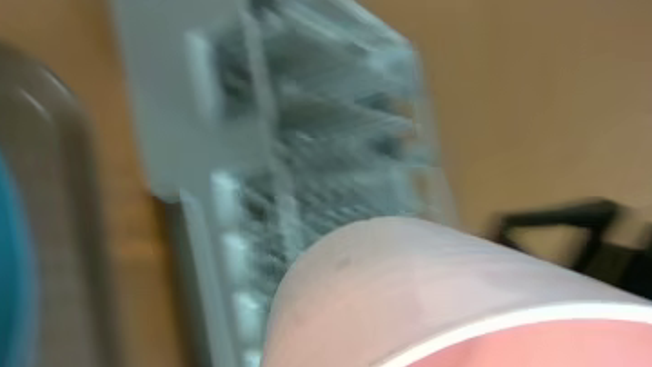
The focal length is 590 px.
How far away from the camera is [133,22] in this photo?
1.315 ft

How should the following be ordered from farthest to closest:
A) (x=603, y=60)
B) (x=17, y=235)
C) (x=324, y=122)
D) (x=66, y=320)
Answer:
1. (x=603, y=60)
2. (x=324, y=122)
3. (x=66, y=320)
4. (x=17, y=235)

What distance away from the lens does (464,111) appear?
0.87m

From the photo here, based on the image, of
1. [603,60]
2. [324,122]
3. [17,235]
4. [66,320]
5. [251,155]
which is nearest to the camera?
[17,235]

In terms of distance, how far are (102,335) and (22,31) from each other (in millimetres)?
184

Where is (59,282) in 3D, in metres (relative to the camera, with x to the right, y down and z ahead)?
(-0.149, 0.055, 0.308)

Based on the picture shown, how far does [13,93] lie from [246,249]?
169 mm

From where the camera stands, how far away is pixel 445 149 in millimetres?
884

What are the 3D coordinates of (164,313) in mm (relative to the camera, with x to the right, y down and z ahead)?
(-111, 89, 390)

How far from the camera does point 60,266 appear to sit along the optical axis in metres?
0.31

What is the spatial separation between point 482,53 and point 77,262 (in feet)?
2.23

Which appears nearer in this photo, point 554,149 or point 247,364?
point 247,364

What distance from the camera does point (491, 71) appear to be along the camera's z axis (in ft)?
2.82

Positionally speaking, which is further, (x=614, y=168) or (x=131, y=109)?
(x=614, y=168)

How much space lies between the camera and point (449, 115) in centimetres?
87.9

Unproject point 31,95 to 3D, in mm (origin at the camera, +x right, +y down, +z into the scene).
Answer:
(-166, -50, 317)

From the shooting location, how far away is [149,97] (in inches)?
15.65

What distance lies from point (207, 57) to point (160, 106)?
4.7 cm

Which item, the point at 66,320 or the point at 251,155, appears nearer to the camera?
the point at 66,320

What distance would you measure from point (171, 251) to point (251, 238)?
2.64 inches

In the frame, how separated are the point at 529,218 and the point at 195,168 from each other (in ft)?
0.68

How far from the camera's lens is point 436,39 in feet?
2.89

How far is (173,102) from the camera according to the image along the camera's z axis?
39.2 cm
